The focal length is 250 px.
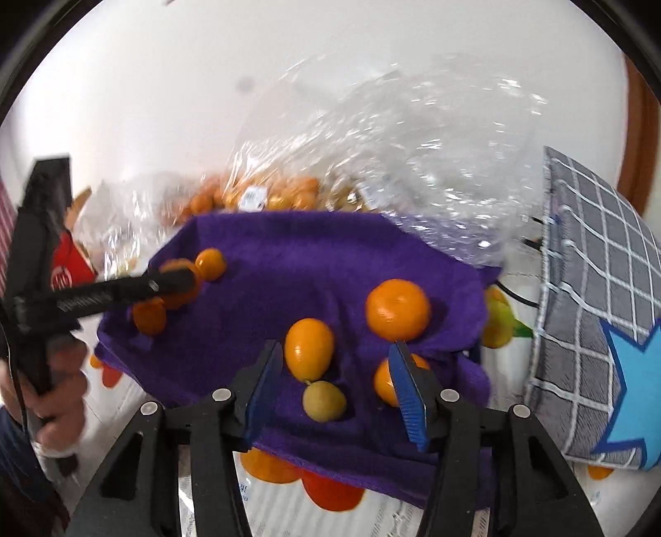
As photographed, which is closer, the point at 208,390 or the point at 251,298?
the point at 208,390

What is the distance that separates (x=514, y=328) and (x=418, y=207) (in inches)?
5.40

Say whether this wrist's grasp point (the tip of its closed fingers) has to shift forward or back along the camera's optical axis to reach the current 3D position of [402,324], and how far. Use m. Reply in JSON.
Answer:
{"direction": "forward", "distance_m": 0.023}

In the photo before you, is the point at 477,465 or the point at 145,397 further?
the point at 145,397

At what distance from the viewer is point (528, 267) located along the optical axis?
7.95 inches

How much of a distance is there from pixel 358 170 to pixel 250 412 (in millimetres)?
266

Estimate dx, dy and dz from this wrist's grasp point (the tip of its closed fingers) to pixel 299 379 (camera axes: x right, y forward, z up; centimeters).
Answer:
(-2.4, 2.4, -2.6)

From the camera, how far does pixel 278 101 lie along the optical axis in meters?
0.284

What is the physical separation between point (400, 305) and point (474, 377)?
6.4 cm

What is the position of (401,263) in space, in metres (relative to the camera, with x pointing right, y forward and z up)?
(0.059, 0.221, 0.016)

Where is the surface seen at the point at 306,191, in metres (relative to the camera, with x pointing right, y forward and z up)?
(-0.037, 0.318, 0.118)

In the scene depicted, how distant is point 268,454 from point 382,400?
8.1cm

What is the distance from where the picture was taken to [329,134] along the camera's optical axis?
1.003 ft

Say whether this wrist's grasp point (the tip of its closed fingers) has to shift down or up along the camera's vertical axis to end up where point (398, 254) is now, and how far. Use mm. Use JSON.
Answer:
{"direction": "up", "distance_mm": 61}

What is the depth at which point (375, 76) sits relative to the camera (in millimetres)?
274

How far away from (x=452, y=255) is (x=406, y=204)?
0.073 metres

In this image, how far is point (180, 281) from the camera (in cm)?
17.0

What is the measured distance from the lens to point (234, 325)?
20.4 cm

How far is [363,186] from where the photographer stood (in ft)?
0.873

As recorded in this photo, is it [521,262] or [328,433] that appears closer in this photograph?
[328,433]

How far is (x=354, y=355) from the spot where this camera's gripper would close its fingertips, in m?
0.043

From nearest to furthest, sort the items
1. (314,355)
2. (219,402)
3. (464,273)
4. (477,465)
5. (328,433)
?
(477,465)
(219,402)
(328,433)
(314,355)
(464,273)

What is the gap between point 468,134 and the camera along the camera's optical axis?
0.175 m

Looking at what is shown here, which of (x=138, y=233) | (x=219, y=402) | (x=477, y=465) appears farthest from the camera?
(x=138, y=233)

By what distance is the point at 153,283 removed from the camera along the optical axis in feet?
0.487

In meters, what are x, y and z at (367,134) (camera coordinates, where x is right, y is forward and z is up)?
(0.038, 0.265, 0.175)

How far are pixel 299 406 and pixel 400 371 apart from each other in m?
0.081
